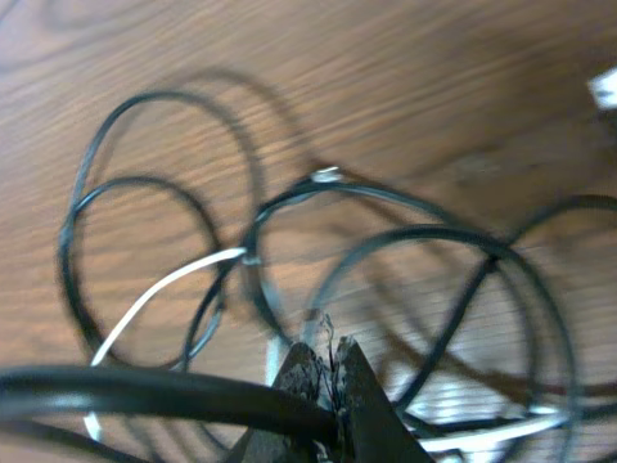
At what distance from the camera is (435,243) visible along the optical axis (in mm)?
192

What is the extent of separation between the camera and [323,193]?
216 mm

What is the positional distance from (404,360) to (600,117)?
0.134 m

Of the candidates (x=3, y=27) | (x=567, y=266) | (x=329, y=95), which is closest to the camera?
(x=567, y=266)

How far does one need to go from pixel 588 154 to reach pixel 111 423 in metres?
0.301

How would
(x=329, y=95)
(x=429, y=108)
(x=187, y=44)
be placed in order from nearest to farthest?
(x=429, y=108), (x=329, y=95), (x=187, y=44)

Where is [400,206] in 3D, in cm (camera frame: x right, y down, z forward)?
(4.4, -1.2, 19.9)

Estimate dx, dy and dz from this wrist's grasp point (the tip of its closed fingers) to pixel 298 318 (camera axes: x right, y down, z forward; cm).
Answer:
(-0.6, 1.1, 12.2)

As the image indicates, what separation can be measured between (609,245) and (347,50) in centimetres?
15.0

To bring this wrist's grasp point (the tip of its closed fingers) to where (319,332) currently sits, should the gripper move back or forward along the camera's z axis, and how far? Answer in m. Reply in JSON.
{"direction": "forward", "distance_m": 0.117}

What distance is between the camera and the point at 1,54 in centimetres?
33.3

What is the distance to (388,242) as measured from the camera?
20.0 cm

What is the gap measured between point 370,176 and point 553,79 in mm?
89

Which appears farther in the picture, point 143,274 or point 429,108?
point 143,274

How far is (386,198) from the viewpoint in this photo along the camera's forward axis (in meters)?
0.202

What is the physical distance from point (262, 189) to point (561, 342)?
159 mm

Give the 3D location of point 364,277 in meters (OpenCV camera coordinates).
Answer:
(0.027, 0.022, 0.204)

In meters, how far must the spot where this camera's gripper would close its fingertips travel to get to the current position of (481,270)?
0.117

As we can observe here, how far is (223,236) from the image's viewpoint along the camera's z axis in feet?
0.784

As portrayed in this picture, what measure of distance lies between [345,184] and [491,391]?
116 mm

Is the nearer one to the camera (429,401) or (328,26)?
(429,401)

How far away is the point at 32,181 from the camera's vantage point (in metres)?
0.309

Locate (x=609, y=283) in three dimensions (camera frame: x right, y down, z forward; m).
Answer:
(0.121, 0.021, 0.164)

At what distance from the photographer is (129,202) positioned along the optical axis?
26.9cm

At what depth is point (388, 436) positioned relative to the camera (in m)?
0.058

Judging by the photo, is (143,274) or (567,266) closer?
(567,266)

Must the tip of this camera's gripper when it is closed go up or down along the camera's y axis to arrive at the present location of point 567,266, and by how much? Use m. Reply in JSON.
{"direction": "up", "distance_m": 0.020}
